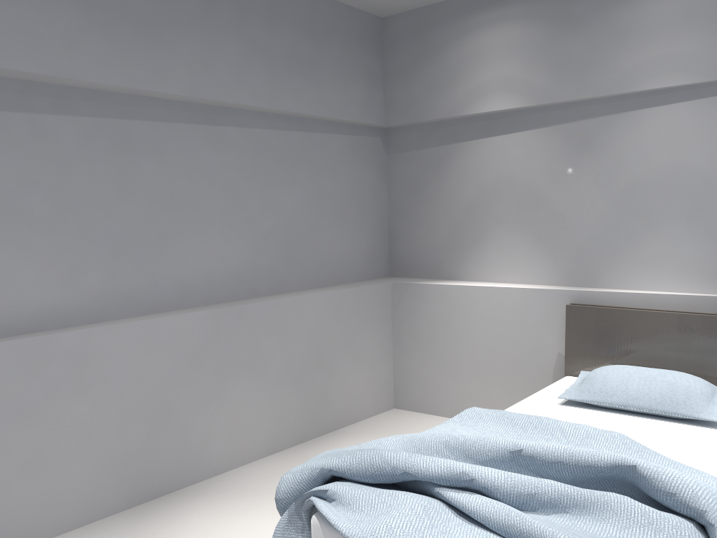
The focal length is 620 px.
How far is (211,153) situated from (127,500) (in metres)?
1.83

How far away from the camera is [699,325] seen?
313 centimetres

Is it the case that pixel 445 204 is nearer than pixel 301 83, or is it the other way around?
pixel 301 83

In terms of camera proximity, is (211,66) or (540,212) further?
(540,212)

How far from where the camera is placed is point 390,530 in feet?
5.71

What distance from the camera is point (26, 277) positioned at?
8.90 feet

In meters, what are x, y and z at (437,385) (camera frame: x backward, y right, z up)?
(-4.19, 0.54, -0.79)

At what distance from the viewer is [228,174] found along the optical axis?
3.52 metres

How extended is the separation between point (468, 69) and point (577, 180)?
3.30ft

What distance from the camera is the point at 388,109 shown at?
14.5 ft

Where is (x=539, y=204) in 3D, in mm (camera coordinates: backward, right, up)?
(-3859, 1125, 398)

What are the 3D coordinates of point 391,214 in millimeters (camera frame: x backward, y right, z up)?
(-4616, 247, 409)

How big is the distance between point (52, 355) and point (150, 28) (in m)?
1.58

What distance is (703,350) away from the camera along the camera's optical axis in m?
3.12

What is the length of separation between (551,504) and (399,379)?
252 cm

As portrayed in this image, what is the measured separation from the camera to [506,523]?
69.0 inches

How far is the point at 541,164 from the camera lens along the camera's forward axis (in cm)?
383

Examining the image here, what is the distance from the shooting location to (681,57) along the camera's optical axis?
3230 mm

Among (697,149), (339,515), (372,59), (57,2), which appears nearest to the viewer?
(339,515)

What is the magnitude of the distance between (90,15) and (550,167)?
263 cm

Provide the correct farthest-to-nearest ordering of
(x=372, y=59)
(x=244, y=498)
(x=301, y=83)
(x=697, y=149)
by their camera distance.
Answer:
(x=372, y=59), (x=301, y=83), (x=697, y=149), (x=244, y=498)

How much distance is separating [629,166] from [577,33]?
816mm

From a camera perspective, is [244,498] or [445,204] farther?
[445,204]
